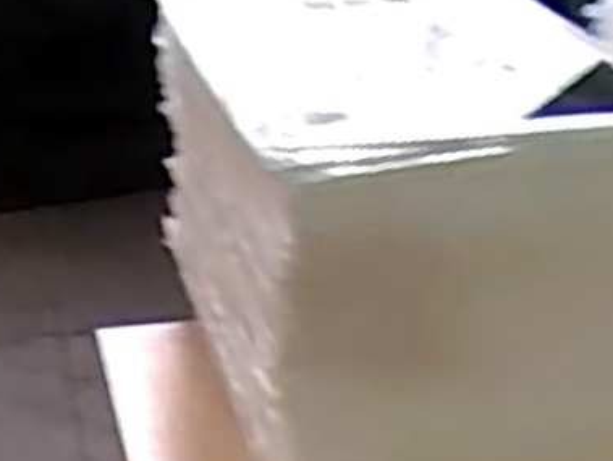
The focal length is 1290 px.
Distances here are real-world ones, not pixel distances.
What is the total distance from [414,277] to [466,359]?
0.086 metres

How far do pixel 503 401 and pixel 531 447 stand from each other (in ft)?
0.148

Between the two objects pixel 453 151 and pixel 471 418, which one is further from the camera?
pixel 471 418

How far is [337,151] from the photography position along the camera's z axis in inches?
29.64

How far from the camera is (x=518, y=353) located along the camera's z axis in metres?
0.838

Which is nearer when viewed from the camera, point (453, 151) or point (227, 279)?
point (453, 151)

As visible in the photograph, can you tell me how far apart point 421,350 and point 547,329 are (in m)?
0.081

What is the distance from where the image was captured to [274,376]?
79.8cm

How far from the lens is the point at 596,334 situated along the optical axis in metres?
0.827

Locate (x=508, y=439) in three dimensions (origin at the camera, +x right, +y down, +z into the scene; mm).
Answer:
(137, 142, 884)

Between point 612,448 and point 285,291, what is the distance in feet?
0.857

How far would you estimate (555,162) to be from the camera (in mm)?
787

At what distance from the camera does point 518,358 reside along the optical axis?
841 mm

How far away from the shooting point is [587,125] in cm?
80.5

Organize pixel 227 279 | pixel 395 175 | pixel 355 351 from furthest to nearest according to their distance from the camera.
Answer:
pixel 227 279 > pixel 355 351 > pixel 395 175

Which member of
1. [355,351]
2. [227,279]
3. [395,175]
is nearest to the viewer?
[395,175]

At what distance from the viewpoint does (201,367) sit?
1022 millimetres

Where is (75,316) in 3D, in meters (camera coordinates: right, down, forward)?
(-0.477, 0.177, 2.633)

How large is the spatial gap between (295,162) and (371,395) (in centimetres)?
19.4

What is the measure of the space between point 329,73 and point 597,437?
450 millimetres

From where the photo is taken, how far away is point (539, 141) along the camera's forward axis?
0.790 metres

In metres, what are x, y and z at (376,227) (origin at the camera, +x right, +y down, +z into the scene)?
(0.041, -0.002, 0.764)

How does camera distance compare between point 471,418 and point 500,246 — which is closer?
point 500,246
